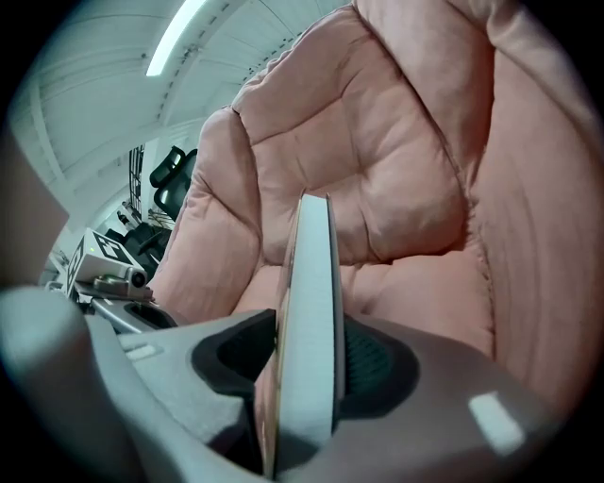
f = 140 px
How far from the camera would you say the book at (306,312) is, in centimeters? Return JSON. Answer: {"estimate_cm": 7.1}
Distance of the point at (429,216) from the lens, in centimeters? Return JSON. Answer: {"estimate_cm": 12.5}
What depth does the camera see the point at (218,308) at, in centimeters? Return JSON. Answer: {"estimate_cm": 23.3}
What's the range from the camera to the point at (355,141), in centimeters? Return JSON. Answer: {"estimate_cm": 18.0}
Depth reading at the point at (303,337), in centimeters? Return JSON. Answer: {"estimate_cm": 6.3}
